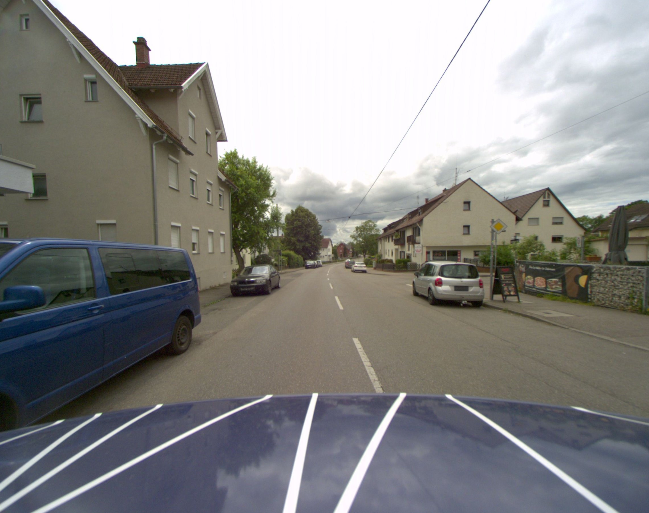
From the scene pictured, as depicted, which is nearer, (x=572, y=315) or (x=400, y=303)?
(x=572, y=315)

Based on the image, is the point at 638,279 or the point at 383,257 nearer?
the point at 638,279

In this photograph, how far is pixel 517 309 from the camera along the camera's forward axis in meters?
8.79

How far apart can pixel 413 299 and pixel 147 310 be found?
10.5 m

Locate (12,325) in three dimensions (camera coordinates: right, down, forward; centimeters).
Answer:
(-231, 51, 183)

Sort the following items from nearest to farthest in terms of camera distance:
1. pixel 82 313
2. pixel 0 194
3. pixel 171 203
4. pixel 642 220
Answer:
pixel 82 313
pixel 0 194
pixel 171 203
pixel 642 220

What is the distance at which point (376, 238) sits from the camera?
76.1 meters

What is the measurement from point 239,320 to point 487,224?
31.5 meters

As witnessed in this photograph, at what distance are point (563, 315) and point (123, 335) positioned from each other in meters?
10.8

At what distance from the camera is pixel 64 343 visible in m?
2.39

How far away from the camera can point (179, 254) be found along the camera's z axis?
1203 centimetres

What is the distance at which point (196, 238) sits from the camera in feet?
45.5

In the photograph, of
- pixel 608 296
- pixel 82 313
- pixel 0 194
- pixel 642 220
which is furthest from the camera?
pixel 642 220

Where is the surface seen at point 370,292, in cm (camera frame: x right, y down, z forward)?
(242, 190, 1383)

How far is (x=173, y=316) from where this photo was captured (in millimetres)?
4209

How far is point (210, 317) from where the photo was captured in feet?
26.8

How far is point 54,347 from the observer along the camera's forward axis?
229cm

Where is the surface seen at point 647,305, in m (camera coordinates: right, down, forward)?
(8.33, 1.28, 6.98)

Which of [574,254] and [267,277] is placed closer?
[267,277]

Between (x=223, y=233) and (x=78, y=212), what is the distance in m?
8.07

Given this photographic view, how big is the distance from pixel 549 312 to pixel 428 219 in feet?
78.7

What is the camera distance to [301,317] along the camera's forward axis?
7629 millimetres

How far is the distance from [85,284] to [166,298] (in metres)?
1.39
